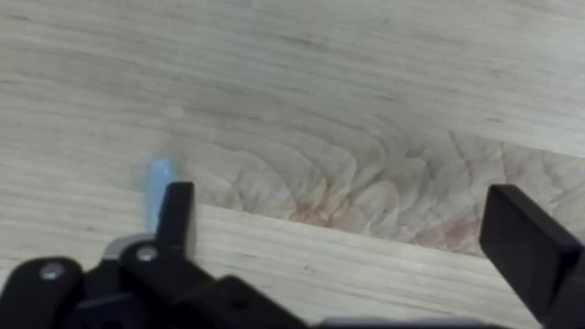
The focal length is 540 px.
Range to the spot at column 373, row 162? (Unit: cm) 18 cm
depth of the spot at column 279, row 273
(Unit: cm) 19 cm
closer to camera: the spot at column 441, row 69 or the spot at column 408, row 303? the spot at column 441, row 69
